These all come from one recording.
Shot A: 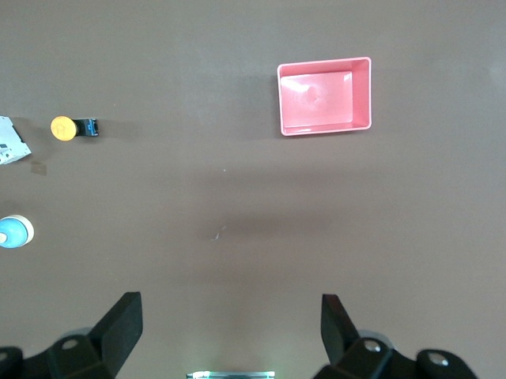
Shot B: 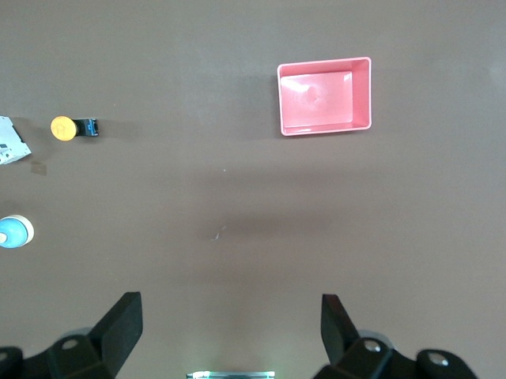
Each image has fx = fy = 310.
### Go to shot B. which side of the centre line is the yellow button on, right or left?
Left.

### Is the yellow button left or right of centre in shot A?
Left.

